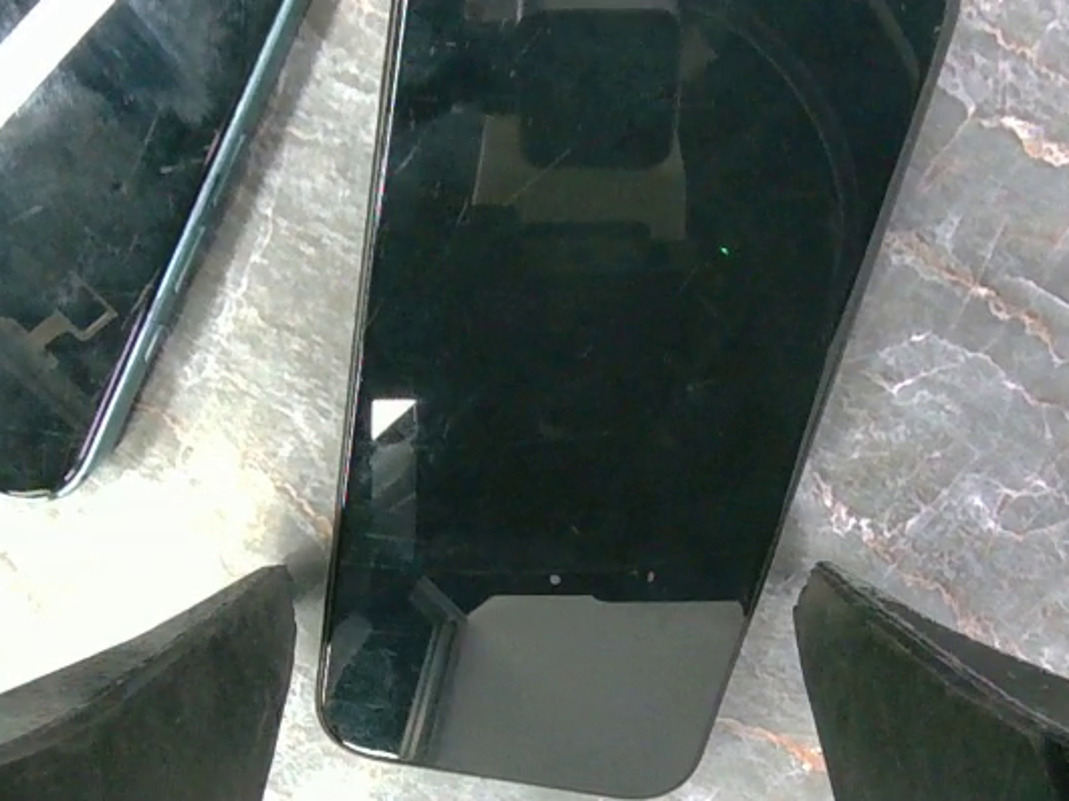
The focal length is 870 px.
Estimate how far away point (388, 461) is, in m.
0.14
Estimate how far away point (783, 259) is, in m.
0.13
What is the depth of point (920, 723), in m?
0.10
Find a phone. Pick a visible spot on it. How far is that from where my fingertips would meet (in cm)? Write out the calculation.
Where the fingertips would meet: at (545, 579), depth ≈ 15.0 cm
Phone: at (644, 150), depth ≈ 12.3 cm
Forward = object depth - fingertip depth = 12.3 - 15.0 = -2.7 cm
Right of the fingertips ≈ 1.4 cm
Down from the fingertips ≈ -6.3 cm
Straight-line distance = √(forward² + right² + down²) = √((-2.7)² + 1.4² + (-6.3)²) = 7.0 cm
